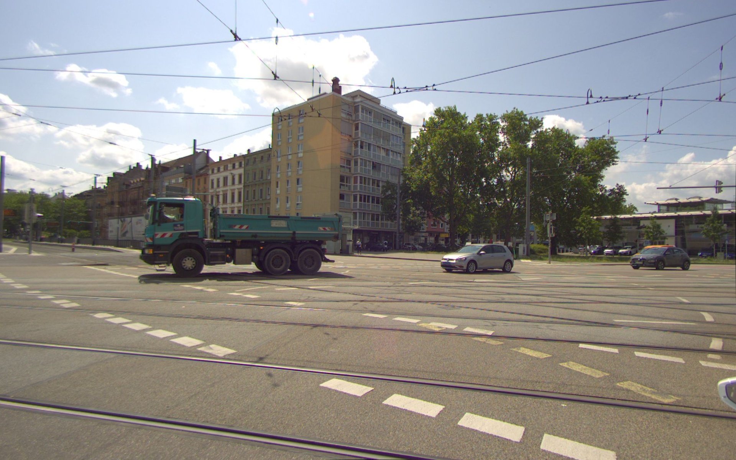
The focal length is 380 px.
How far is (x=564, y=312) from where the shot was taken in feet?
24.9

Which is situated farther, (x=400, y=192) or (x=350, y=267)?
(x=400, y=192)

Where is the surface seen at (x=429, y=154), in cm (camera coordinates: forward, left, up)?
(5395, -835, 1079)

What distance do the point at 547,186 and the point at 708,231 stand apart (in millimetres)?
19650

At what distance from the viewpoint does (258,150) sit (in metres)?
69.1

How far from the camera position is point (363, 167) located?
197 feet

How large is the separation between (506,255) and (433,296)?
11.7 meters

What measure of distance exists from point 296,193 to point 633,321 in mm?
58400

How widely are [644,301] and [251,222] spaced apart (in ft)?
42.4

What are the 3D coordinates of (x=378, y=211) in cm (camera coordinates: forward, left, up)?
(6293, -128, 341)

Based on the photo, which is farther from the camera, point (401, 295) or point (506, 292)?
point (506, 292)

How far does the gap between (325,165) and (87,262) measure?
40.7 metres

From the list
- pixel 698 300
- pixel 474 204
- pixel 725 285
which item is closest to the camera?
pixel 698 300

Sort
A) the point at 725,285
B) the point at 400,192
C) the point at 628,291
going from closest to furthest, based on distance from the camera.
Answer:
1. the point at 628,291
2. the point at 725,285
3. the point at 400,192

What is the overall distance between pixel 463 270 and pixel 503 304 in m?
9.27

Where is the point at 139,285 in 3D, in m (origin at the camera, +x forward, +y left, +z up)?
(10.43, 6.39, -1.39)

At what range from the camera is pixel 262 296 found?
29.4 ft

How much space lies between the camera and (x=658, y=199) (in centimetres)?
7517

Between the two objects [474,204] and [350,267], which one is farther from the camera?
[474,204]

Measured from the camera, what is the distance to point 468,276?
586 inches

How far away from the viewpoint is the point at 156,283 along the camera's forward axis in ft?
36.6

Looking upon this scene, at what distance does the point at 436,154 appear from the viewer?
52145 mm

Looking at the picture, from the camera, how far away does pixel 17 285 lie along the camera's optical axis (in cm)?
1002
